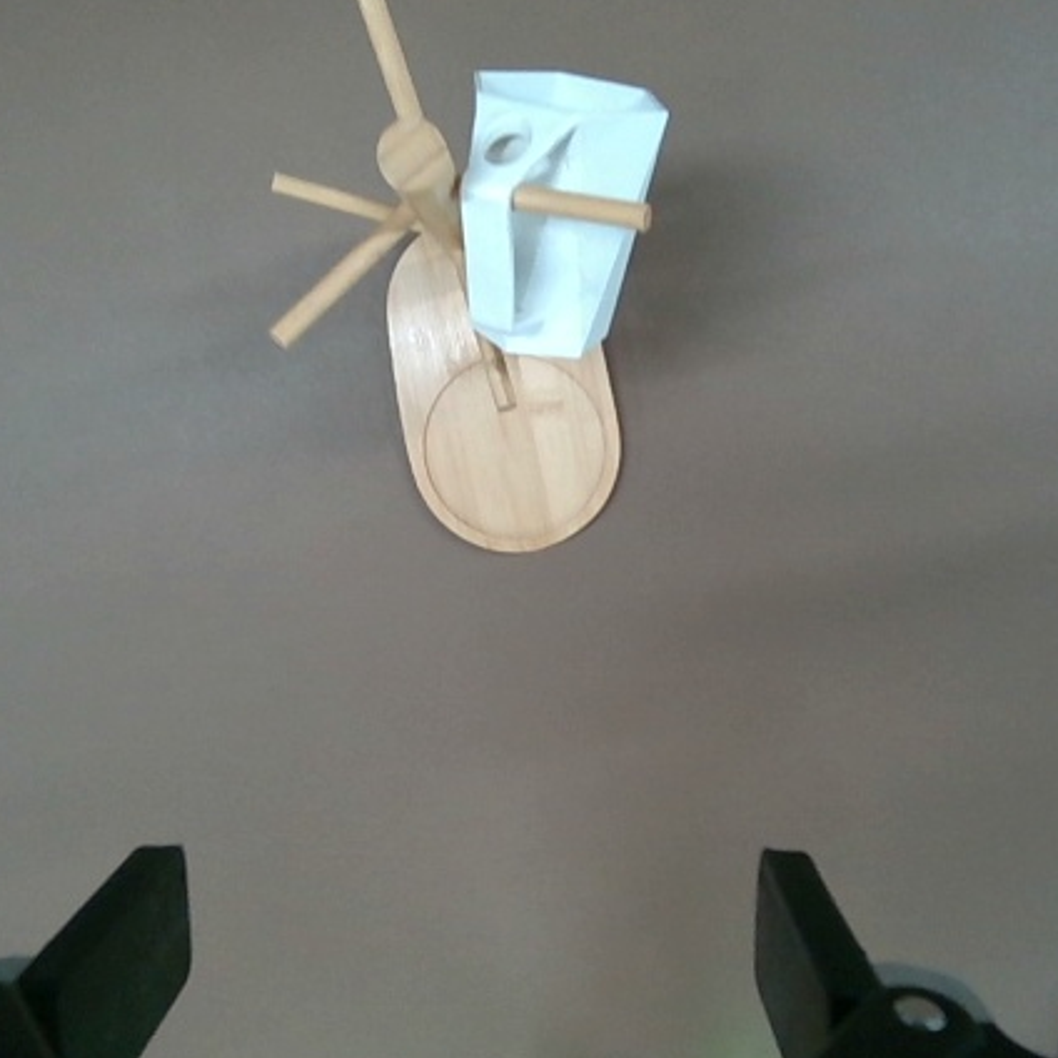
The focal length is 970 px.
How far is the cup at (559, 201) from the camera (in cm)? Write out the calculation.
Real size ≈ 11.1 cm
Endpoints: (542, 355), (574, 75)
Size in the image = √((574 - 542)² + (355 - 75)²) = 282 px
Distance from the camera = focal length × real size / size in the image = 970 × 11.1 / 282 = 38.2 cm
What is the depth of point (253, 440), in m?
0.641
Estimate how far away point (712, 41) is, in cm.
59.8
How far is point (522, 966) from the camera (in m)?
0.691
